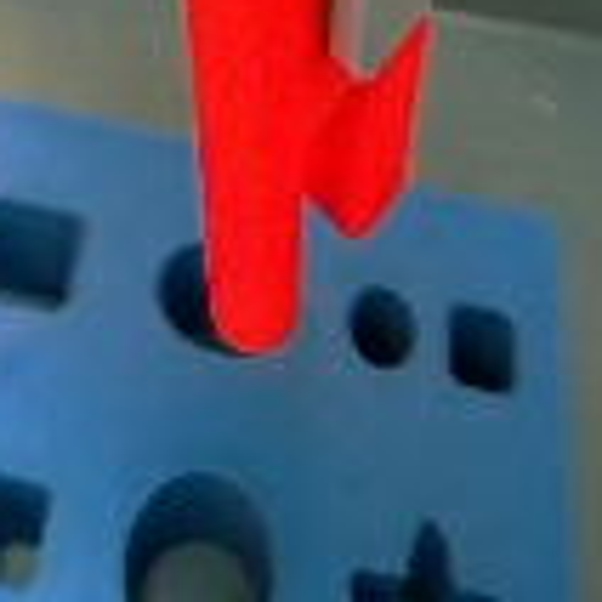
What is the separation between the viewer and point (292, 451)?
27.4 cm

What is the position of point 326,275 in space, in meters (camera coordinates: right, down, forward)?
(0.008, -0.007, 0.297)

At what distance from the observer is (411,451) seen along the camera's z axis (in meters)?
0.28

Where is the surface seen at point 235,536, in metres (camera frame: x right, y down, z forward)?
(-0.021, 0.056, 0.296)

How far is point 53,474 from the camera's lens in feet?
0.86

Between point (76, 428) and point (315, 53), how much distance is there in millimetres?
159

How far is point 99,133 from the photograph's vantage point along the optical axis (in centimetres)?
30.7

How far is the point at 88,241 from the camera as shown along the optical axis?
29.1 cm

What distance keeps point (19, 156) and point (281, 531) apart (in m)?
0.13

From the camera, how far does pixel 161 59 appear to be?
38.5cm

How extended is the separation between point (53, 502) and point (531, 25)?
0.28 metres

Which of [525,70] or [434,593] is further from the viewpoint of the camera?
[525,70]

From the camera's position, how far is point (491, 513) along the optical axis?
275 millimetres

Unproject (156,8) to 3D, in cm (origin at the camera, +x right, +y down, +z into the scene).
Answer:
(-6.6, -10.1, 39.5)

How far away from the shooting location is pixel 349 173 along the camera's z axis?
184 mm

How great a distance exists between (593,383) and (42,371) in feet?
0.68

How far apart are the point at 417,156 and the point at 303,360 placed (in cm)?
12.4

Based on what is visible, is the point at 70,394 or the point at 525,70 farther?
the point at 525,70

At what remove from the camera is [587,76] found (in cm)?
41.1

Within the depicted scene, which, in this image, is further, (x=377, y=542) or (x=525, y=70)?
(x=525, y=70)

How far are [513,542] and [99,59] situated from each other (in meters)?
0.23
